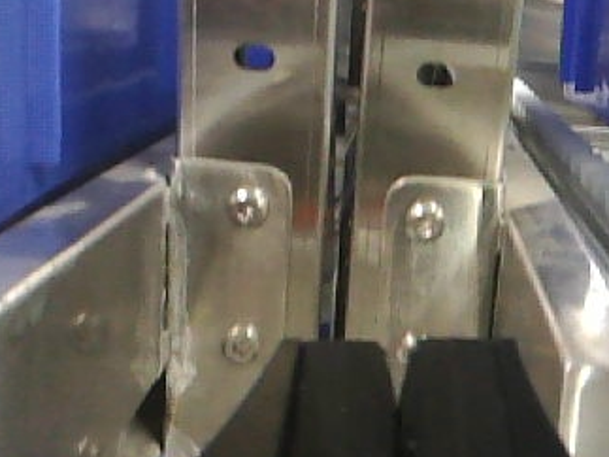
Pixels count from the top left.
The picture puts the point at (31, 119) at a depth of 33.5 cm.
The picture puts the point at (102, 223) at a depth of 24.3 cm.
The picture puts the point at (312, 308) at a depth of 31.1 cm.
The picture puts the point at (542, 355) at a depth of 19.3 cm.
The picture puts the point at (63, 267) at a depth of 22.0 cm.
